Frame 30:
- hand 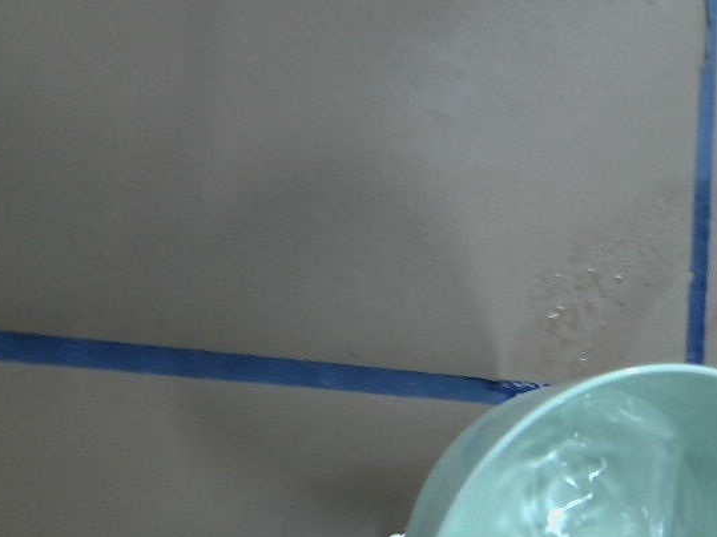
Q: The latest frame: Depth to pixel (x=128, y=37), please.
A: 8.5 inches
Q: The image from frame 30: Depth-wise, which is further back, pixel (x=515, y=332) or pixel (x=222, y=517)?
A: pixel (x=515, y=332)
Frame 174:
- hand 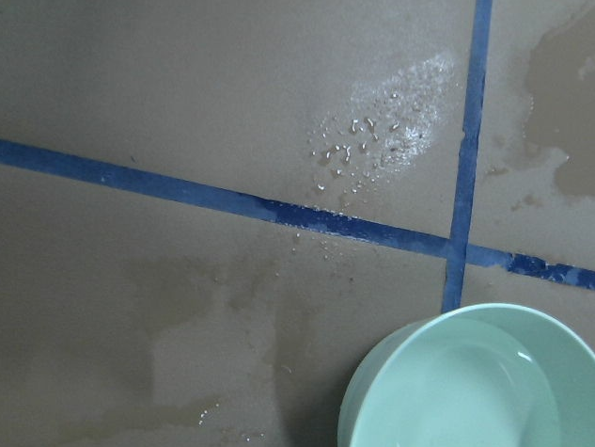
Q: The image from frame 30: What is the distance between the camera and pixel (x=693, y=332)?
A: 10.8 inches
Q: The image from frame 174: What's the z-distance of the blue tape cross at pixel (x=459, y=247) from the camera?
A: 8.4 inches
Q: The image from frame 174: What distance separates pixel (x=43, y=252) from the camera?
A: 6.8 inches
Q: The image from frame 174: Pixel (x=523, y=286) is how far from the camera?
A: 8.6 inches
